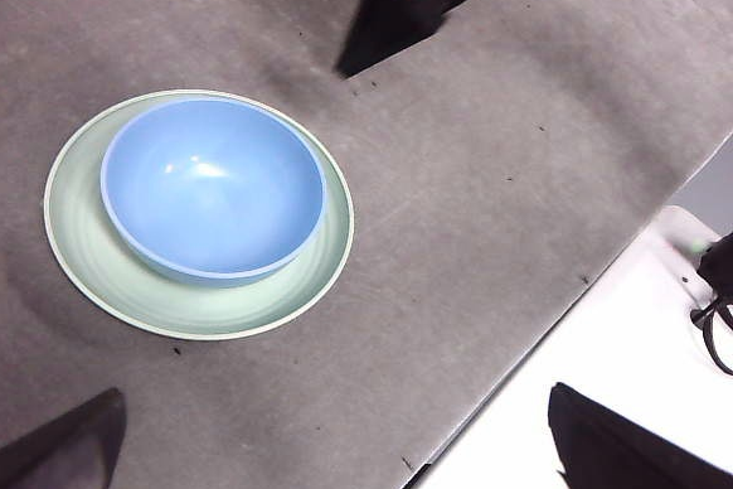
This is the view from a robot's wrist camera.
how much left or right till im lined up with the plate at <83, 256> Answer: My estimate is 16.0 centimeters to the left.
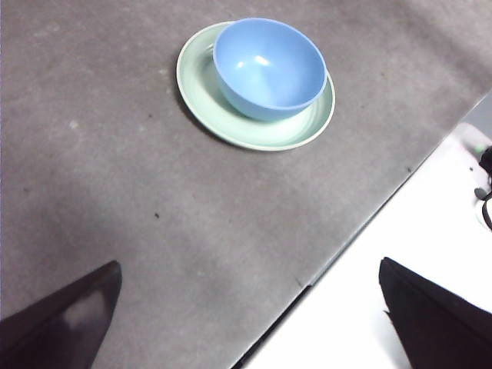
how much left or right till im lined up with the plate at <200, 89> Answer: My estimate is 6.4 centimeters to the left.
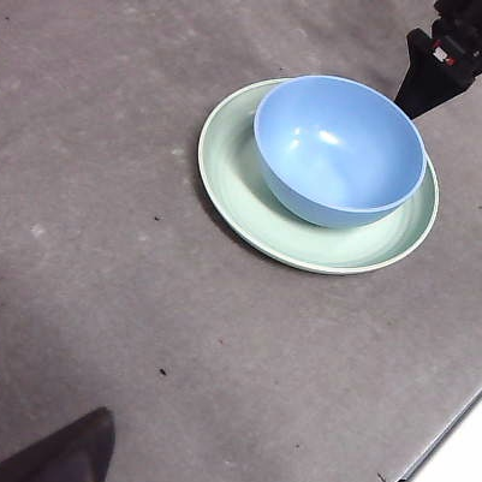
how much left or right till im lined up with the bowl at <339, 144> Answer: My estimate is 1.8 centimeters to the right.
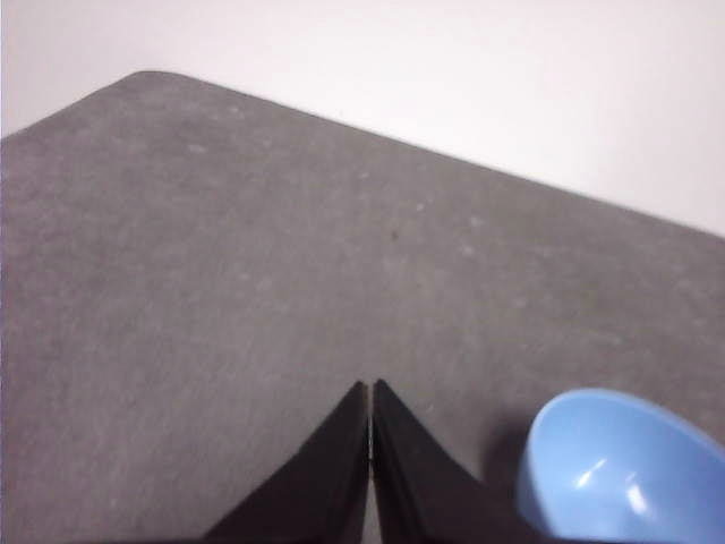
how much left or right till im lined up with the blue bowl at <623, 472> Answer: My estimate is 14.2 centimeters to the right.
